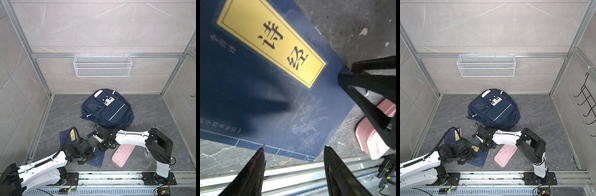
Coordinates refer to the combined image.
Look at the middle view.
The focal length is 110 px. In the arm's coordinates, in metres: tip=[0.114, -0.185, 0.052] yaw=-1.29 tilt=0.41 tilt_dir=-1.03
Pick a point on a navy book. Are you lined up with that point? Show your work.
Navy book: pixel (224, 76)
Spot straight below the gripper: (280, 126)
Offset right in the picture ≈ -0.046 m
Offset up in the picture ≈ 0.062 m
Picture right, in the arm's axes = (cos(yaw), sin(yaw)) = (cos(-1.29), sin(-1.29)) = (0.277, -0.961)
Picture up, in the arm's axes = (-sin(yaw), cos(yaw)) = (0.961, 0.277)
Move = offset right × picture right + offset up × picture up = -0.046 × (0.277, -0.961) + 0.062 × (0.961, 0.277) = (0.047, 0.061) m
Target = tip + move = (0.114, -0.185) + (0.047, 0.061) = (0.161, -0.124) m
Distance to move = √(0.047² + 0.061²) = 0.077 m
Lined up (within 0.02 m)? 0.077 ≥ 0.02, so no
